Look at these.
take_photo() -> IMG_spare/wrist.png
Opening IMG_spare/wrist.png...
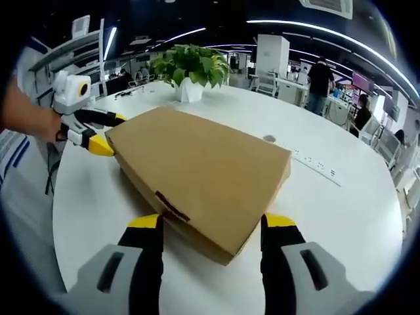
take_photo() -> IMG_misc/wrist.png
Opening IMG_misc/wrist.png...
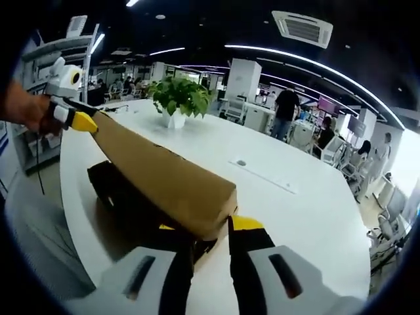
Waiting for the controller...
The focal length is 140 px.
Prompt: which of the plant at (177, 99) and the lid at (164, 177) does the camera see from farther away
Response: The plant.

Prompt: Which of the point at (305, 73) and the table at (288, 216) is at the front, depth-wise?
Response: The table at (288, 216).

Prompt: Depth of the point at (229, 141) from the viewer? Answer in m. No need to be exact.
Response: 0.74 metres.

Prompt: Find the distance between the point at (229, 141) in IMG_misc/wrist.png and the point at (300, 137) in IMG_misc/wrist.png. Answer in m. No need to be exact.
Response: 2.55 metres.

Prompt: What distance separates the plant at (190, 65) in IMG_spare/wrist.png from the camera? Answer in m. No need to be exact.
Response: 0.49 metres.

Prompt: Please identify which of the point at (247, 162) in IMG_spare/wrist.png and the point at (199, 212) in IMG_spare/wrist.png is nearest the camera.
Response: The point at (199, 212) in IMG_spare/wrist.png.

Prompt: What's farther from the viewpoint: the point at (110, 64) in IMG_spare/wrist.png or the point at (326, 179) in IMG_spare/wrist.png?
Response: The point at (110, 64) in IMG_spare/wrist.png.

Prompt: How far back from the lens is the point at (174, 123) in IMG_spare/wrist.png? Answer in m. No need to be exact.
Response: 0.22 metres.

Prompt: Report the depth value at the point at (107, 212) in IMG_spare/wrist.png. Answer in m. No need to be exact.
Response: 0.18 metres.

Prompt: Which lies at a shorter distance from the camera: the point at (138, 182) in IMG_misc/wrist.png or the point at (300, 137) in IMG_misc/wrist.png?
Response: The point at (138, 182) in IMG_misc/wrist.png.

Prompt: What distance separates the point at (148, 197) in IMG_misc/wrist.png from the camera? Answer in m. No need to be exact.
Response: 0.09 metres.

